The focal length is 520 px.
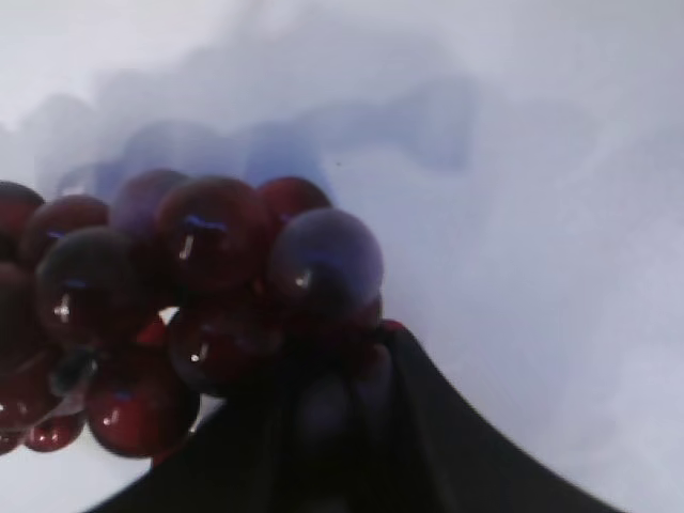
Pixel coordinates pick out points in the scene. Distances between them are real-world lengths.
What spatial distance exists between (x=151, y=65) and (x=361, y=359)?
81 mm

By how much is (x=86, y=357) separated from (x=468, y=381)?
0.332 ft

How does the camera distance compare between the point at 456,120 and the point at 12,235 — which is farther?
the point at 456,120

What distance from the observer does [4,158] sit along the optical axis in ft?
0.438

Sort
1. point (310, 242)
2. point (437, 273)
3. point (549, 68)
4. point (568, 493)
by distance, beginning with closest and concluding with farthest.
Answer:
point (568, 493)
point (310, 242)
point (549, 68)
point (437, 273)

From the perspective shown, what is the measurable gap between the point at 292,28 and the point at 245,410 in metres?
0.078

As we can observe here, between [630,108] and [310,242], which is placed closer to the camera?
[310,242]

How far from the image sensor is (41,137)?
0.426 feet

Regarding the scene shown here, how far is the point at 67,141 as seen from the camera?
0.130m

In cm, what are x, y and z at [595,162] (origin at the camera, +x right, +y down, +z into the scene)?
(5.7, -1.7, 11.9)

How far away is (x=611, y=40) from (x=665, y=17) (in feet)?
0.034

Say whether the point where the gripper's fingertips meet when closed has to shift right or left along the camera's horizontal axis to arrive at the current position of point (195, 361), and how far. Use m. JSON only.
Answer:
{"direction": "left", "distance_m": 0.023}

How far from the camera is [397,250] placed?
0.134m

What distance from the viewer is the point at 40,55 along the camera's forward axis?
120 millimetres

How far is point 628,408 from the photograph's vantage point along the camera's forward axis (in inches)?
5.86

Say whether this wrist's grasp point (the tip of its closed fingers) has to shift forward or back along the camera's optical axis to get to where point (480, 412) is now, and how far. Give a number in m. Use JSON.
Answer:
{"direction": "forward", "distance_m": 0.034}

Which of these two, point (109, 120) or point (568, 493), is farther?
point (109, 120)

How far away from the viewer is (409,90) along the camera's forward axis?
11.6cm

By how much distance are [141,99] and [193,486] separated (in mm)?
90

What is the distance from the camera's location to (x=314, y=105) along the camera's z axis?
0.392ft

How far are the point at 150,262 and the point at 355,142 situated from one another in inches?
2.21

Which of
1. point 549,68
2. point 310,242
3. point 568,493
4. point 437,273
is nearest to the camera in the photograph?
point 568,493

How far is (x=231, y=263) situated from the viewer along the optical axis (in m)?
0.083

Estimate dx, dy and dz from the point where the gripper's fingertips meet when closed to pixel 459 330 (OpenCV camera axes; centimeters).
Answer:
(3.2, 0.0, 2.2)

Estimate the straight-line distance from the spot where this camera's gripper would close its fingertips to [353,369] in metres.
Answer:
0.030

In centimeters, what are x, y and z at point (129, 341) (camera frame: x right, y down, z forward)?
(-3.7, 1.8, 9.0)

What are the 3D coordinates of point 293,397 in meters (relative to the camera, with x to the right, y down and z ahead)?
(-0.009, 0.027, 0.088)
